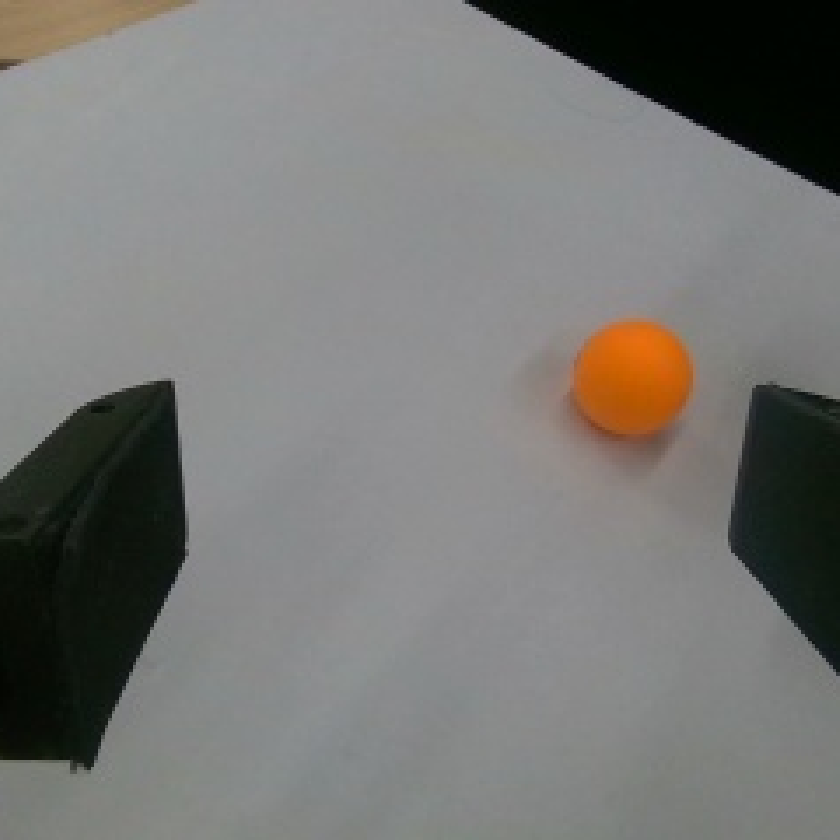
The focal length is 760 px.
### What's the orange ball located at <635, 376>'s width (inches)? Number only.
1.5

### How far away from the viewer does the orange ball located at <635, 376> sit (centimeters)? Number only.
25.0

